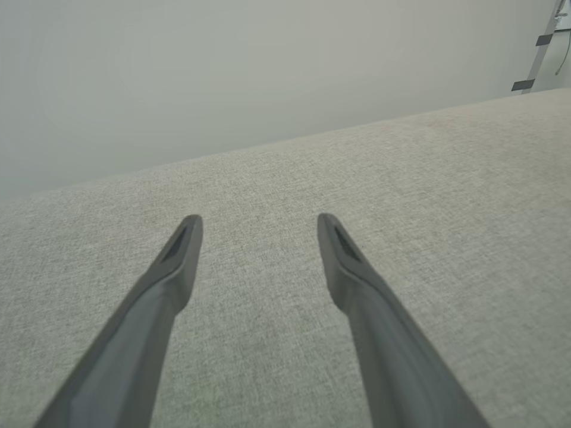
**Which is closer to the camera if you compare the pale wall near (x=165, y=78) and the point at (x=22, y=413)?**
point at (x=22, y=413)

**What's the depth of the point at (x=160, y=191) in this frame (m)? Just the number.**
0.222

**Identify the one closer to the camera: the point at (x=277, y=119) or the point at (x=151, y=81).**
point at (x=151, y=81)

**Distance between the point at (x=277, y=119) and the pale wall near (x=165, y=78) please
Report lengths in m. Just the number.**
0.208

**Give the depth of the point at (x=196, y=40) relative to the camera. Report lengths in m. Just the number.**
0.415

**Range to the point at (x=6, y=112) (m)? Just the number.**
0.377

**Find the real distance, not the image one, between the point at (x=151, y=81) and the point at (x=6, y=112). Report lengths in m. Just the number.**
0.227

